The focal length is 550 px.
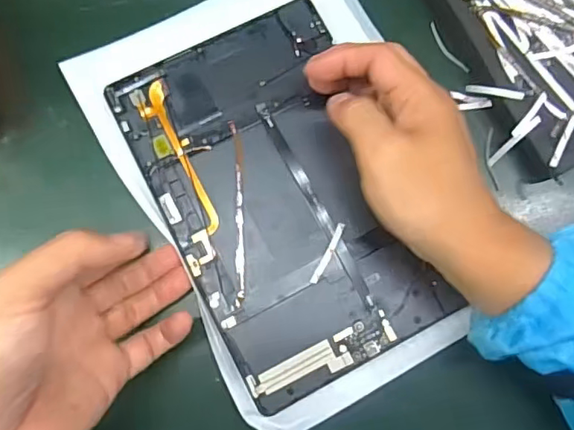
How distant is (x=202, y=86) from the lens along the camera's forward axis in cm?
37.1

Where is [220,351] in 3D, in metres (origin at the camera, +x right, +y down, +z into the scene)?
(-0.041, 0.084, 0.341)

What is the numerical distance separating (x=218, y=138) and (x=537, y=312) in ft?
0.716

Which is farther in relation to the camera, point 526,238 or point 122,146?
point 122,146

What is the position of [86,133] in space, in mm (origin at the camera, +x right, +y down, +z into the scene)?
(-133, -54, 368)

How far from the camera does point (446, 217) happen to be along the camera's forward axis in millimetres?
274

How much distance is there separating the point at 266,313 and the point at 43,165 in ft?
0.586

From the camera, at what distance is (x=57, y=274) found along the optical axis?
0.245 meters

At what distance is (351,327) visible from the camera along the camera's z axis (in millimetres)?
344

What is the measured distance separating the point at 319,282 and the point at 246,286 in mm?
47

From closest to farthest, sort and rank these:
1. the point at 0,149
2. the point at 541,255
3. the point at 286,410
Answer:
1. the point at 541,255
2. the point at 286,410
3. the point at 0,149

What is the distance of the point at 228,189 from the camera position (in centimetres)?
35.9

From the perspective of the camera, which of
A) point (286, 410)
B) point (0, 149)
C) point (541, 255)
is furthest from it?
point (0, 149)

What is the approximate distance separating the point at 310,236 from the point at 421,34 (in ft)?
0.538

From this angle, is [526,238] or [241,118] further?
[241,118]

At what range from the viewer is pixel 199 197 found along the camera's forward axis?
358 millimetres

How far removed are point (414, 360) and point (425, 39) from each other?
21.8cm

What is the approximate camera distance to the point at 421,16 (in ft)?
1.254

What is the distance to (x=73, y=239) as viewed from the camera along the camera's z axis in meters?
0.251

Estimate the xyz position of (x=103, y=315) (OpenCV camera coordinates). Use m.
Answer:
(-0.105, 0.057, 0.319)

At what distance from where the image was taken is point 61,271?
0.245 m

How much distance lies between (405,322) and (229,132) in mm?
168
